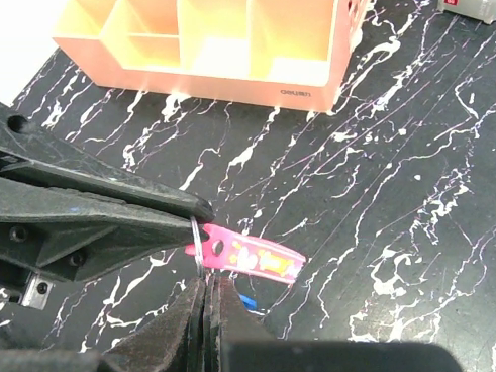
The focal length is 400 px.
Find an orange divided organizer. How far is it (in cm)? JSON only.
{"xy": [267, 49], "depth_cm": 41.6}
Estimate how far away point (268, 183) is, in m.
0.40
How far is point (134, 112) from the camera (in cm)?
49.3
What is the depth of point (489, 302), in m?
0.30
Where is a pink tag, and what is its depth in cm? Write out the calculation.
Position in the image: (231, 251)
Edges: (246, 273), (256, 237)
Size in the image = √((256 − 246)² + (273 − 237)²) = 37 px
Physical size ≈ 1.7 cm
Distance from the camera = focal length × physical size ÷ size in the image = 400 × 1.7 ÷ 37 = 18.4 cm
